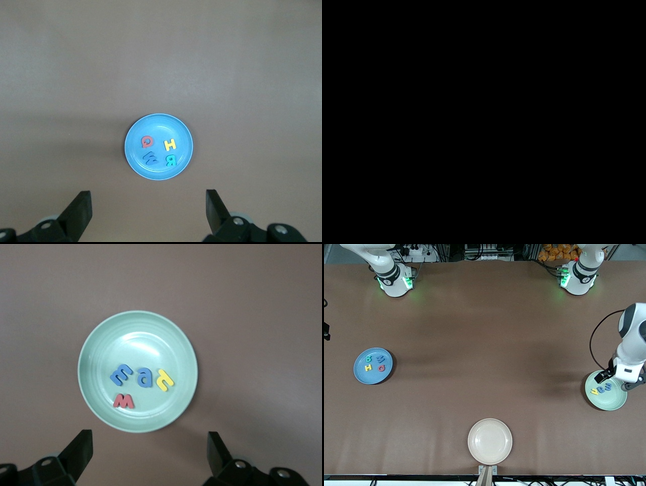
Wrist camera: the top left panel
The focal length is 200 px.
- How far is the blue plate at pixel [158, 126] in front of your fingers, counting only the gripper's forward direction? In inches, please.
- 16in
